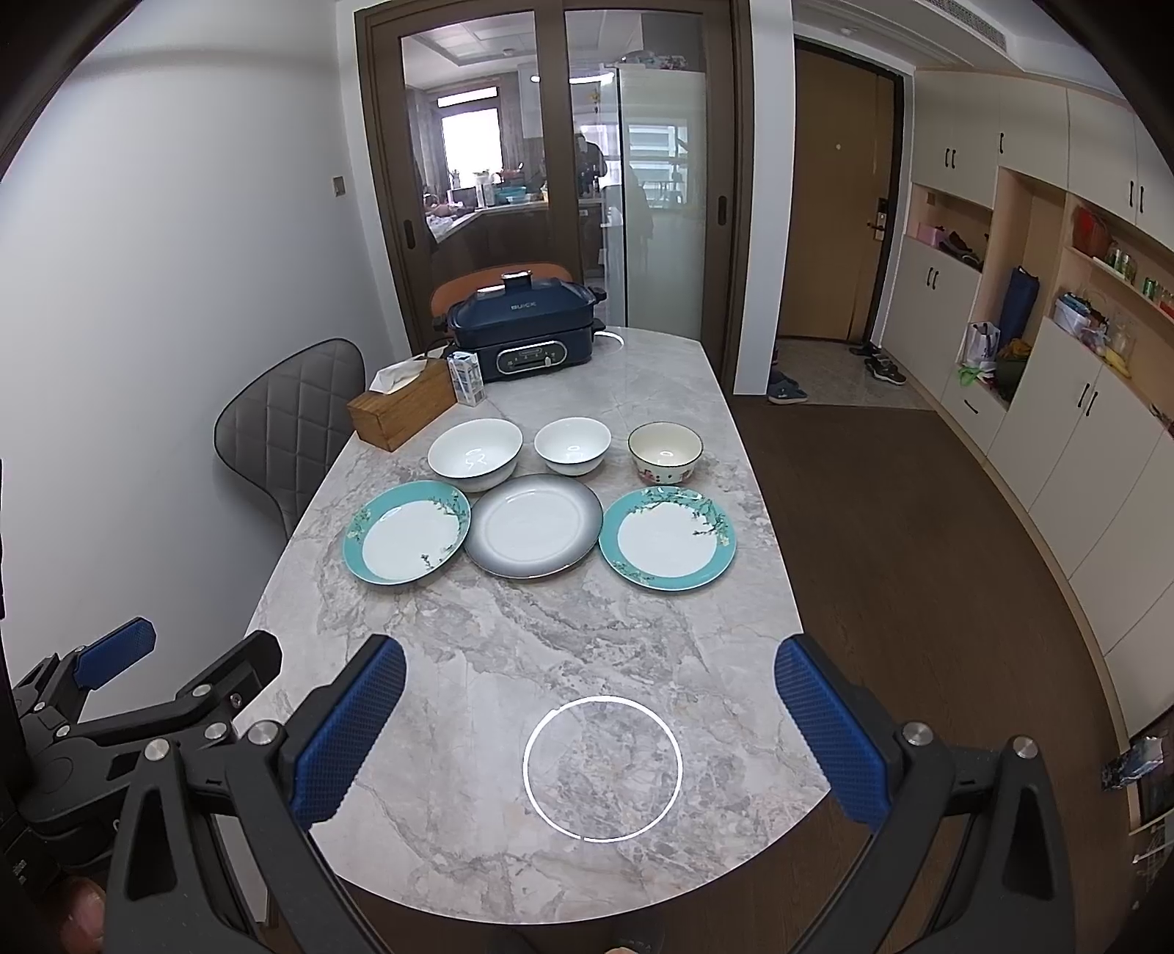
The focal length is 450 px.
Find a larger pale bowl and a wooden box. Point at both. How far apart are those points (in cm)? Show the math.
Larger pale bowl: at (475, 455), depth ≈ 77.3 cm
Wooden box: at (385, 419), depth ≈ 77.8 cm
Difference in the image plane ≈ 19.7 cm
Depth difference = 77.8 - 77.3 = 0.5 cm
Distance = sqrt(difference in the image plane^2 + depth difference^2) = sqrt(19.7^2 + 0.5^2) = 19.7 cm
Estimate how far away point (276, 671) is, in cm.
13.2
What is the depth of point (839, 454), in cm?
191.8
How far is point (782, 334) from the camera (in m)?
2.911
